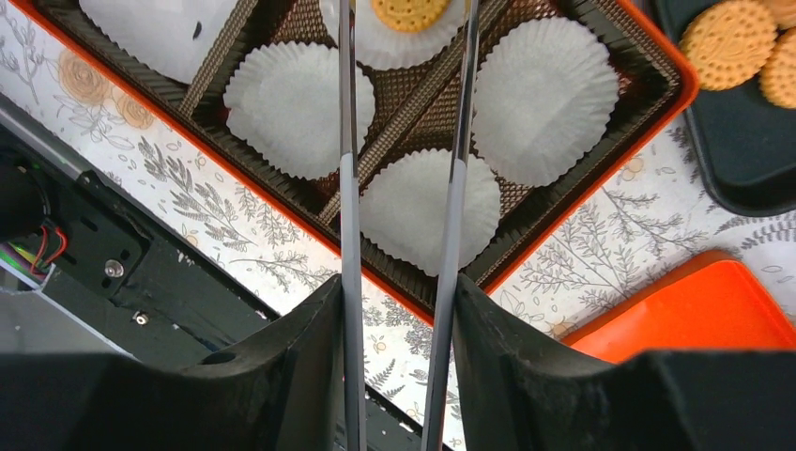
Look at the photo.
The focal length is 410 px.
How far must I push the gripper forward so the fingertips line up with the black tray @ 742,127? Approximately 13.2 cm.
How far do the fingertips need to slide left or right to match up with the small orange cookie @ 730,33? 18.8 cm right.
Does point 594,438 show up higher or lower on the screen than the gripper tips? Lower.
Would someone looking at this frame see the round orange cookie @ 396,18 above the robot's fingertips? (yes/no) Yes.
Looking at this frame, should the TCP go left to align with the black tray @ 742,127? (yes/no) No.
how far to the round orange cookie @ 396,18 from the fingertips Approximately 17.0 cm.
